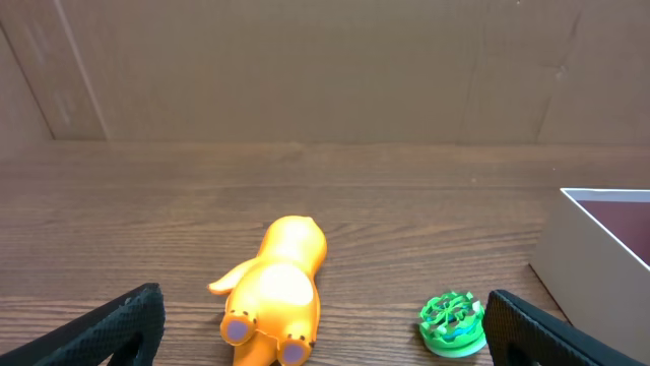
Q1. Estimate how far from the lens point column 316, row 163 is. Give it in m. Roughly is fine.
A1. 0.54 meters.

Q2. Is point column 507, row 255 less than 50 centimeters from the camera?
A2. Yes.

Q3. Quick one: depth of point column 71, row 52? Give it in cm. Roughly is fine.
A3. 53 centimeters.

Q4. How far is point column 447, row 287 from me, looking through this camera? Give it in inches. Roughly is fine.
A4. 12 inches.

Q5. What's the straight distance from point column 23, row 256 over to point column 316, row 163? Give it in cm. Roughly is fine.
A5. 38 centimeters.

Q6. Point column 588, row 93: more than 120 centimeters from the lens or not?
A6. No.

